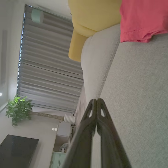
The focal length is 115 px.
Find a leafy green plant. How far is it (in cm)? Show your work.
Location: (18, 110)
Edges: (16, 125), (21, 97)
Apparent size = √((21 − 16)² + (125 − 97)²) = 28 px
Real size ≈ 77.6 cm
Distance = focal length × real size ÷ apparent size = 115 × 77.6 ÷ 28 = 318.7 cm
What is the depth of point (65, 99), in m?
4.11
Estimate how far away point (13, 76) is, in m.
3.50
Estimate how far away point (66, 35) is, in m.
3.30
